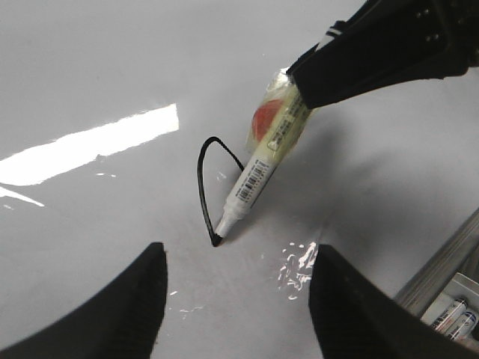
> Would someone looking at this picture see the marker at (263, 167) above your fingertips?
Yes.
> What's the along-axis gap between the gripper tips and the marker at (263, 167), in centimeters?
9.0 cm forward.
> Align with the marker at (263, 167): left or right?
Confirmed: right.
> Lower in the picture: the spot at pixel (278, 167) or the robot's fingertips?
In the picture, the robot's fingertips appear lower than the spot at pixel (278, 167).
